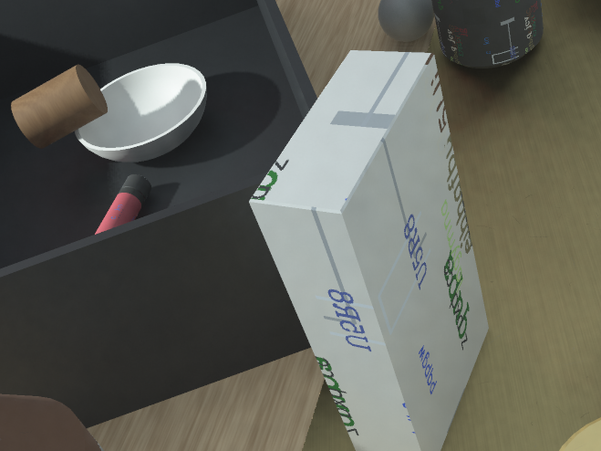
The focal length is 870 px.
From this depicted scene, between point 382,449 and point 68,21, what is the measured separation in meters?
0.502

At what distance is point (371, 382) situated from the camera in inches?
14.41

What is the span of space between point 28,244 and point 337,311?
34.9cm

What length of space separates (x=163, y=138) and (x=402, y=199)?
1.030 ft

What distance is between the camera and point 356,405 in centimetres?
38.7

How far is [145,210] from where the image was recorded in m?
0.610

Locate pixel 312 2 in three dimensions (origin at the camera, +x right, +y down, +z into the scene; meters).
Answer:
(0.010, -0.194, 0.762)

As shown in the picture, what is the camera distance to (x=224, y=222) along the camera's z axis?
41.5 cm

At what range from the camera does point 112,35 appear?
2.517 ft

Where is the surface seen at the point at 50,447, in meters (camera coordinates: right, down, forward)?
(-0.088, 0.078, 0.309)

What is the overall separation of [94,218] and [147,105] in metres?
0.118

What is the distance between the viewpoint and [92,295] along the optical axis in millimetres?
426

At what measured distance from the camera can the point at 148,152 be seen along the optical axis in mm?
620

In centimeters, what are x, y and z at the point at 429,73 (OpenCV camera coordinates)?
(5.1, -6.0, 34.3)

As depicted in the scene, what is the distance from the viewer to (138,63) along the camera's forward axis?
2.501 ft

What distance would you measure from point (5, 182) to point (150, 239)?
1.041ft

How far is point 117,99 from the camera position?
688 millimetres
